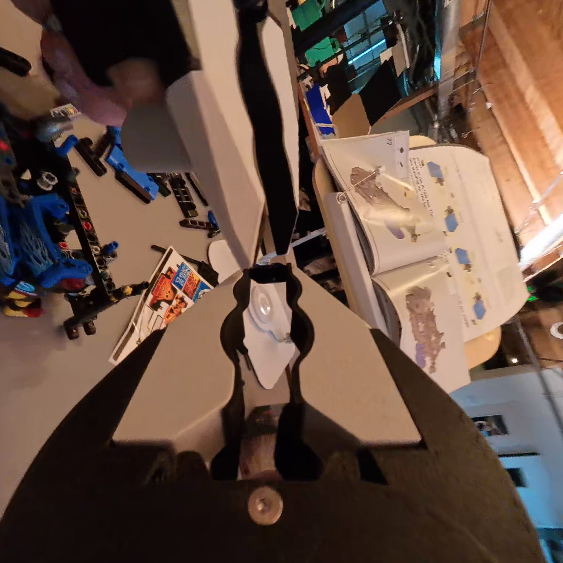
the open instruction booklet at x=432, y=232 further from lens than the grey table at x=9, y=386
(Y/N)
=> Y
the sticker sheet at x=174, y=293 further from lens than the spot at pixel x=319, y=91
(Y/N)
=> N
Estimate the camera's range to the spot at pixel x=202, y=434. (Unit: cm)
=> About 6.3 centimeters.
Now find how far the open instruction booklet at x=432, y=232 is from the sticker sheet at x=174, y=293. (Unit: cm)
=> Around 33.5 centimeters.
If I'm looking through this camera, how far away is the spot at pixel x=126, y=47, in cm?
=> 9.6 centimeters from the camera.
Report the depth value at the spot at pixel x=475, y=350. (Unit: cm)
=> Depth: 43.5 centimeters.
